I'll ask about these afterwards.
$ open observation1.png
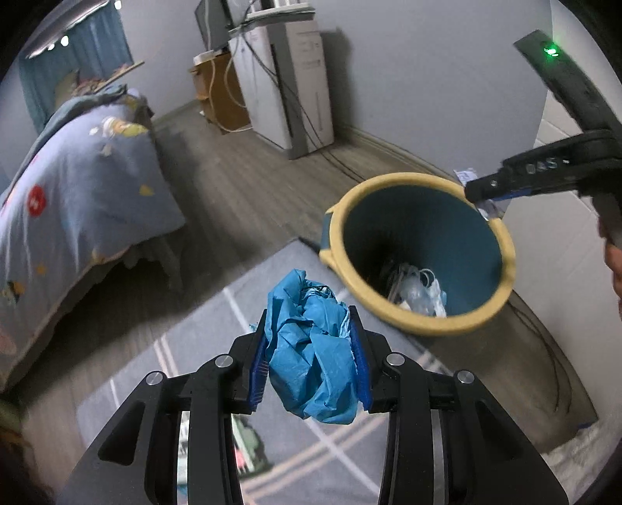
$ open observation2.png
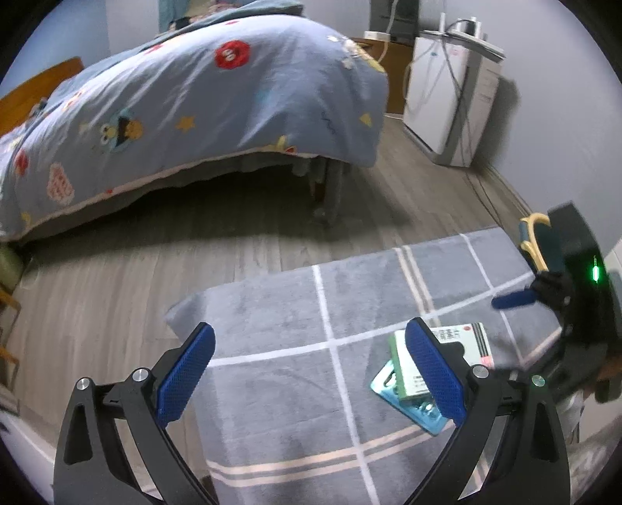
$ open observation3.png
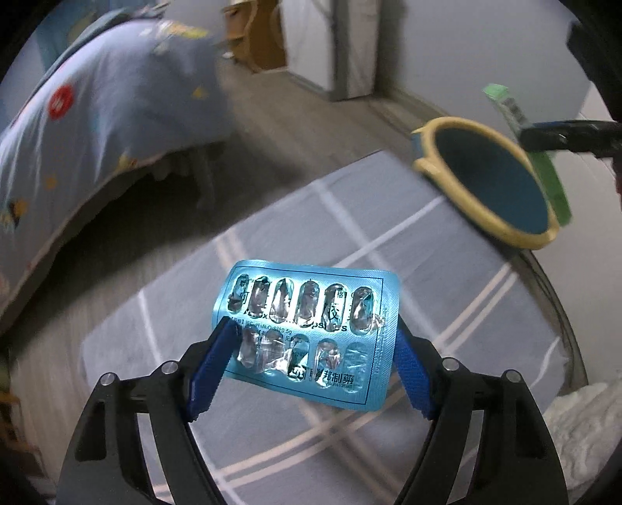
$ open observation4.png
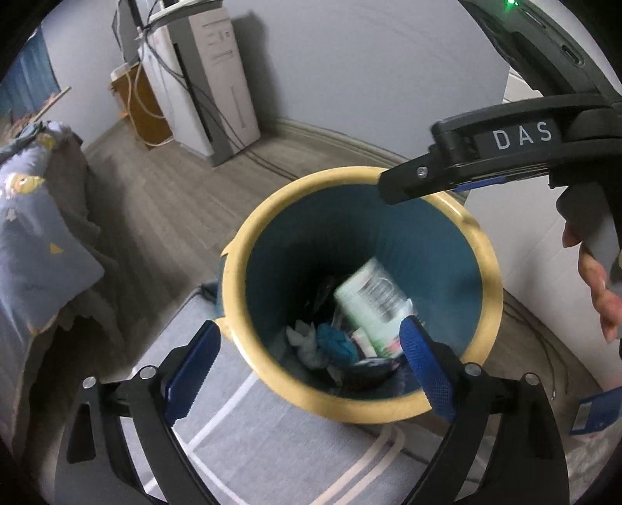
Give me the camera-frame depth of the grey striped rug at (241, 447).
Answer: 149 mm
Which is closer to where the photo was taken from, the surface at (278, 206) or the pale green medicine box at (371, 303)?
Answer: the surface at (278, 206)
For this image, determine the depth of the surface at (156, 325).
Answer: 466 mm
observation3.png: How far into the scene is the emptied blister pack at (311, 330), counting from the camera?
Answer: 105 mm
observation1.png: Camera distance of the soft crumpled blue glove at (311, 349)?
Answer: 93 mm
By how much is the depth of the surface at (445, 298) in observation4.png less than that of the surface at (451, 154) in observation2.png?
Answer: 586 mm
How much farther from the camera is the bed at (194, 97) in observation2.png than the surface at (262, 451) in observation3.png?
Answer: 231 mm
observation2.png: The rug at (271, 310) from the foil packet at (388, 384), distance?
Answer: 150 mm
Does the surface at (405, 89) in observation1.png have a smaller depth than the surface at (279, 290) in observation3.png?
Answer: no
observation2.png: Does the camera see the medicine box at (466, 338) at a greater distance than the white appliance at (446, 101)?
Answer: no
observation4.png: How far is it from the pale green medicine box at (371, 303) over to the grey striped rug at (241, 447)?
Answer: 259 mm
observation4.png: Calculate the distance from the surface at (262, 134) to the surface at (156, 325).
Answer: 788 mm
